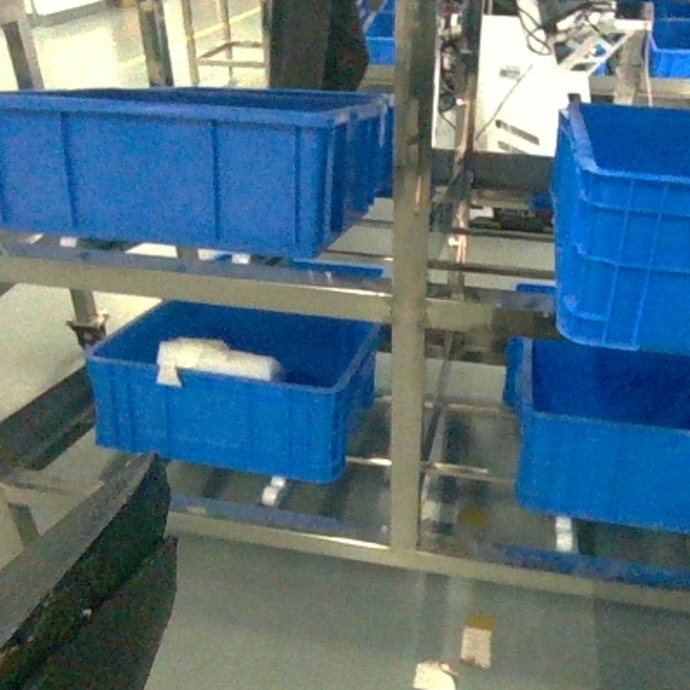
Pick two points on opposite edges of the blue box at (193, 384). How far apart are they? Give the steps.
Real span ≈ 44.8 cm
Edge pixels: (88, 372), (366, 405)
Span in the image = sqrt((366 - 88)^2 + (405 - 372)^2) = 280 px
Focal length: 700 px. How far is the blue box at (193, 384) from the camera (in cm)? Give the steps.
Depth = focal length * real span / span in the image = 700 * 44.8 / 280 = 112.0 cm
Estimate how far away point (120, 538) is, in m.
0.08
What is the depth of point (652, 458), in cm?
98.5
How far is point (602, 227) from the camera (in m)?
0.60
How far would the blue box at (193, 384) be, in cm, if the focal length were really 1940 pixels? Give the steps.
Depth = focal length * real span / span in the image = 1940 * 44.8 / 280 = 310.4 cm
